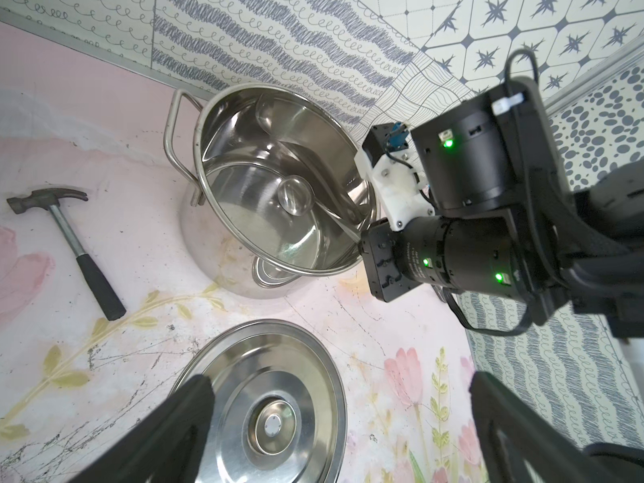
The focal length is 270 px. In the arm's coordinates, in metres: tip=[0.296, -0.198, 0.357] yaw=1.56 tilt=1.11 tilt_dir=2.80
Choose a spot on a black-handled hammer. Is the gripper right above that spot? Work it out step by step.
Black-handled hammer: pixel (44, 198)
Where the gripper would land: (190, 404)
Gap right in the image ≈ -0.210 m
Gap up in the image ≈ 0.193 m
Image right, in the arm's axes = (cos(yaw), sin(yaw)) = (cos(1.56), sin(1.56)) = (0.011, 1.000)
Image up, in the arm's axes = (-sin(yaw), cos(yaw)) = (-1.000, 0.011)
Move = gap right · image right + gap up · image up = -0.210 · (0.011, 1.000) + 0.193 · (-1.000, 0.011) = (-0.195, -0.208) m
Goal = tip + move = (0.296, -0.198) + (-0.195, -0.208) = (0.101, -0.406) m
Length of the move = √((-0.195)² + (-0.208)²) = 0.285 m
Lined up (within 0.02 m)? 0.285 ≥ 0.02, so no
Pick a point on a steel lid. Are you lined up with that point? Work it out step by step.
Steel lid: pixel (277, 426)
Where the gripper would land: (190, 404)
Gap right in the image ≈ 0.111 m
Gap up in the image ≈ -0.023 m
Image right, in the arm's axes = (cos(yaw), sin(yaw)) = (cos(1.56), sin(1.56)) = (0.011, 1.000)
Image up, in the arm's axes = (-sin(yaw), cos(yaw)) = (-1.000, 0.011)
Move = gap right · image right + gap up · image up = 0.111 · (0.011, 1.000) + (-0.023) · (-1.000, 0.011) = (0.024, 0.111) m
Goal = tip + move = (0.296, -0.198) + (0.024, 0.111) = (0.320, -0.087) m
Length of the move = √(0.024² + 0.111²) = 0.114 m
Lined up (within 0.02 m)? 0.114 ≥ 0.02, so no
